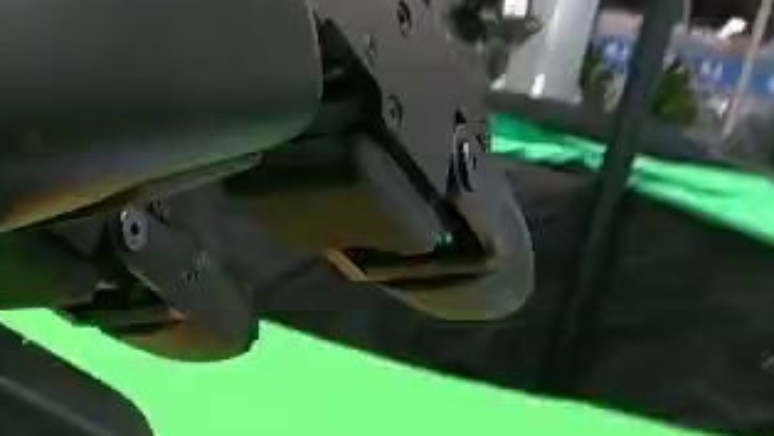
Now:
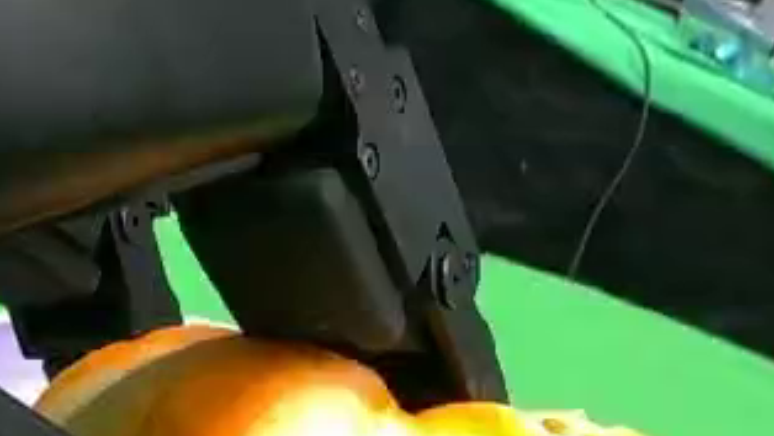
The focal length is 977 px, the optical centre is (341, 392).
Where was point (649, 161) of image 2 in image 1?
out of view
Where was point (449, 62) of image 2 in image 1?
[680, 279]
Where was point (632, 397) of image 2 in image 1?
out of view
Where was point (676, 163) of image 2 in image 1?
out of view
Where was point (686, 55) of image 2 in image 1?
out of view
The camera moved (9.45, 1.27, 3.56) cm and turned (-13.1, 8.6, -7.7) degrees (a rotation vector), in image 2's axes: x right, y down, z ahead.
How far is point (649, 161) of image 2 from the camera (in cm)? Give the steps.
Same point in image 1: out of view, so can't triangulate
Depth ≈ 75.0 cm
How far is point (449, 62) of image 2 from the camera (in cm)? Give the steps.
Same point in image 1: (680, 279)
Lens distortion: small
With the camera's turn undone = (680, 279) rotated by (13.1, -8.6, 7.7) degrees = (562, 91)
Shift in x = 562 - 449 = 113 px
Pixels from centre = 562 - 341 = 221 px
Depth = (focal length * move right - pixels from centre * move ahead) / shift = (977 * 9.45 - 221 * 3.56) / 113 = (9232.65 - 786.76) / 113 = 8445.89 / 113 = 74.7 cm
